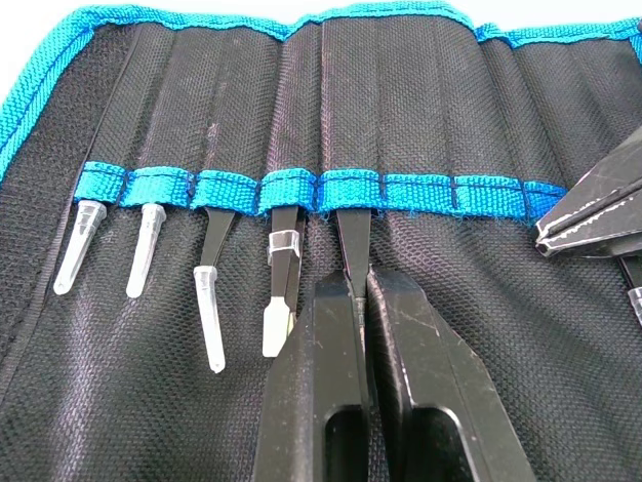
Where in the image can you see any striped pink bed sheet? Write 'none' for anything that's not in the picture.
none
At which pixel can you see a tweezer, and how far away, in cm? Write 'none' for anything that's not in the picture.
(353,242), 10 centimeters
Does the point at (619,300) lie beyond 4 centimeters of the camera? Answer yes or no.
yes
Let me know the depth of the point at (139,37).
Somewhere near 14 centimeters.
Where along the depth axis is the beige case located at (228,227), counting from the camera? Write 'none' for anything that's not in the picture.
none
